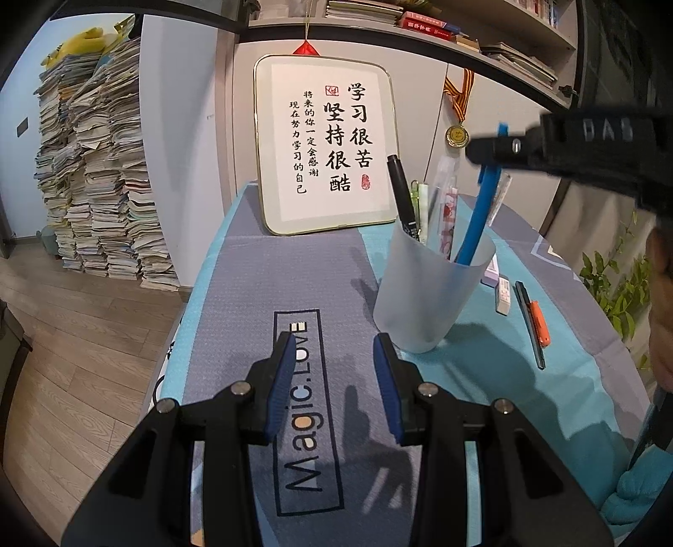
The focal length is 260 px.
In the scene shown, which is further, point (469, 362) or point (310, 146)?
point (310, 146)

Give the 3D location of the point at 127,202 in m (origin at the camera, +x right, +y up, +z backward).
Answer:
(-0.755, 0.260, -0.666)

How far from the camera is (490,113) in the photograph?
20.17 inches

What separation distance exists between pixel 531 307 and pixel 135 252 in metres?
1.18

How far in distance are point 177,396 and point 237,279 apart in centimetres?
12.8

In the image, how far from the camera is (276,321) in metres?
0.21

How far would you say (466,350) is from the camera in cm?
20.4

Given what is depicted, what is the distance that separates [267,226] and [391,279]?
0.18m

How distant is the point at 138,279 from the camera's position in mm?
882

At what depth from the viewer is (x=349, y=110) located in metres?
0.29

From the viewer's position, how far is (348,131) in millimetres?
295

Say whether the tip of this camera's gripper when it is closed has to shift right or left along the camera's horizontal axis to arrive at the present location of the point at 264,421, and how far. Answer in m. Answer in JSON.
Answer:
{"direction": "left", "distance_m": 0.022}

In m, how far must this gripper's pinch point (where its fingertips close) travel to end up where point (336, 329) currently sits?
0.08

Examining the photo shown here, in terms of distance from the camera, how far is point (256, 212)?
0.34m

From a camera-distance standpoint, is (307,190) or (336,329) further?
(307,190)

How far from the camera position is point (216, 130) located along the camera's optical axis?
49.0 centimetres

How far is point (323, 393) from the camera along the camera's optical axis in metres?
0.17

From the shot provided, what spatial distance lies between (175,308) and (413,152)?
3.115 ft

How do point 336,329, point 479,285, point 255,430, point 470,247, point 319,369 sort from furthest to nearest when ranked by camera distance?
point 479,285
point 336,329
point 319,369
point 470,247
point 255,430

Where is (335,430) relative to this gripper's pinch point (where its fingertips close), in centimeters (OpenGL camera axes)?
(-0.1, -6.5, -1.4)

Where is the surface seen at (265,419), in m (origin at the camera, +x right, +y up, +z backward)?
(-0.022, -0.044, -0.067)

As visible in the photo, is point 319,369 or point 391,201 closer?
point 319,369

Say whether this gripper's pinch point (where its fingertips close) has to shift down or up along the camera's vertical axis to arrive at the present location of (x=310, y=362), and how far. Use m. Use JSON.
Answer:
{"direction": "down", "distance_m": 0.030}

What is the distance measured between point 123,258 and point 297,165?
3.328 feet

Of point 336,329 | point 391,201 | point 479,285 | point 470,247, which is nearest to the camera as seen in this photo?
point 470,247

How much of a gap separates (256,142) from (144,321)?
858 millimetres

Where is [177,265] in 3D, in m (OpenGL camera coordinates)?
(-0.540, 0.031, -0.748)
